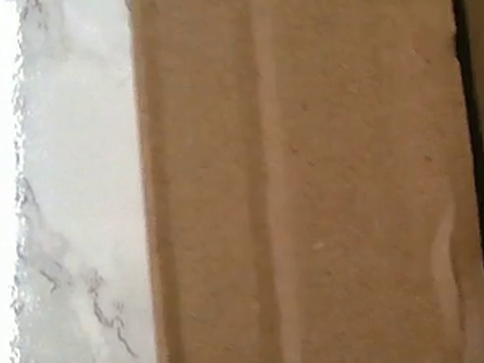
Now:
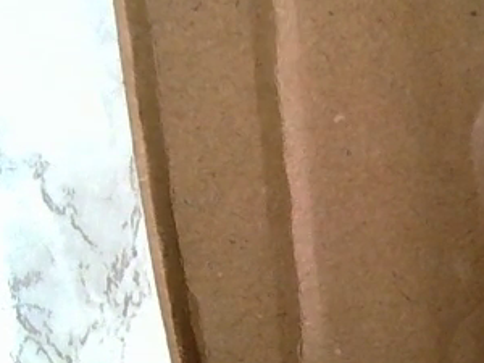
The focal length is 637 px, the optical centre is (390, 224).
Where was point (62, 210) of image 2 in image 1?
[110, 323]
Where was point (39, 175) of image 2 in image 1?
[93, 290]
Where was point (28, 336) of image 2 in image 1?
out of view
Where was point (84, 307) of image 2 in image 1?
out of view
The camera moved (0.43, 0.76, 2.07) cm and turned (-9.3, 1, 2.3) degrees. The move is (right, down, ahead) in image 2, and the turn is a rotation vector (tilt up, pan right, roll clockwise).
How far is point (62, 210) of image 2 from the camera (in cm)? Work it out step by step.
Same point in image 1: (110, 323)
Lens distortion: small
Without the rotation = (110, 323) rotated by (9.3, -1, -2.3) degrees = (103, 230)
Disparity in x = 103 - 62 = 41 px
Pixels from centre = 103 - 390 = -287 px
Depth = (focal length * move right - pixels from centre * move ahead) / disparity = (637 * 0.43 - (-287) * 2.07) / 41 = (273.91 - (-594.09)) / 41 = 868 / 41 = 21.2 cm
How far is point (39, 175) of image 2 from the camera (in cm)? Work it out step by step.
Same point in image 1: (93, 290)
Lens distortion: small
Without the rotation = (93, 290) rotated by (9.3, -1, -2.3) degrees = (82, 199)
Disparity in x = 82 - 39 = 43 px
Pixels from centre = 82 - 390 = -308 px
Depth = (focal length * move right - pixels from centre * move ahead) / disparity = (637 * 0.43 - (-308) * 2.07) / 43 = (273.91 - (-637.56)) / 43 = 911.47 / 43 = 21.2 cm
